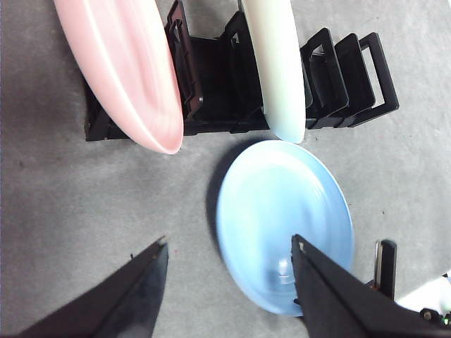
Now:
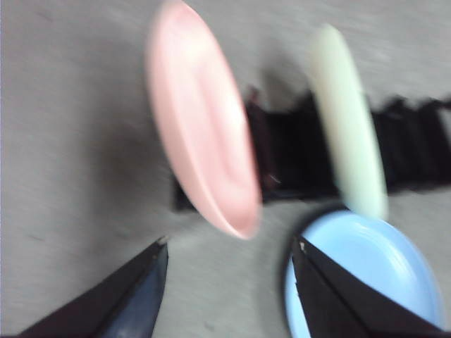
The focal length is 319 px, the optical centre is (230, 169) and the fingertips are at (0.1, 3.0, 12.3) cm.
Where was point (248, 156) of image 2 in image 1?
[171, 80]
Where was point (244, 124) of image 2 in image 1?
[166, 47]
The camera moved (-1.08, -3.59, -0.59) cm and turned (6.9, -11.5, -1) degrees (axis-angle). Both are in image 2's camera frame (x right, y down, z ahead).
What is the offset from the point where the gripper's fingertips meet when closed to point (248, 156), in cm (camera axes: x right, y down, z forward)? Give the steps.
Match in image 1: (171, 80)
Lens distortion: small
Corrected for the turn = (171, 80) rotated by (-6.9, 11.5, 1) degrees = (238, 121)
Shift in y = 121 − 156 = -35 px
Pixels from centre = 121 − 169 = -48 px
Depth = (focal length × move down − pixels from centre × move ahead) ÷ shift = (319 × (-3.59) − (-48) × (-0.59)) ÷ (-35) = (-1145.21 − 28.32) ÷ (-35) = -1173.53 ÷ (-35) = 33.5 cm
Right of the camera = (x − centre x) × depth ÷ focal length = (248 − 230) × 33.5 ÷ 319 = 1.9 cm
Down from the camera = (y − centre y) × depth ÷ focal length = (156 − 169) × 33.5 ÷ 319 = -1.4 cm
Offset = (right, down, depth) − fingertips = (1.9, -1.4, 33.5) − (0.1, 3.0, 12.3) = (1.8, -4.4, 21.2) cm
Between the fingers? no
